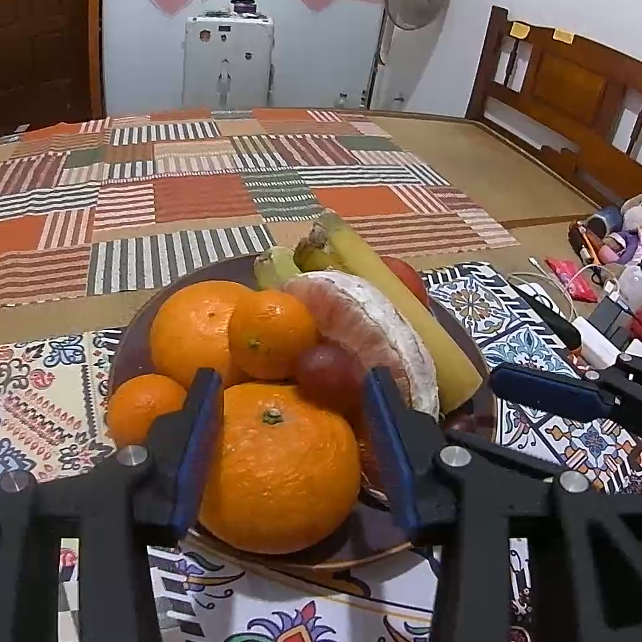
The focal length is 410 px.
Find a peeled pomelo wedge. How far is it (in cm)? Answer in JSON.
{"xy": [375, 324], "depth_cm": 14.4}
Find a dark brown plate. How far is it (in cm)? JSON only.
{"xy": [362, 558], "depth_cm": 12.5}
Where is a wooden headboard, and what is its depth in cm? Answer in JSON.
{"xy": [628, 105], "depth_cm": 88.6}
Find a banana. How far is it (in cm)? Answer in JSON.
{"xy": [382, 271], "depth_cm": 17.9}
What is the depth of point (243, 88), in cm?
156.4
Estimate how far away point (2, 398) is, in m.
0.18
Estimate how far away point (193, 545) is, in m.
0.14
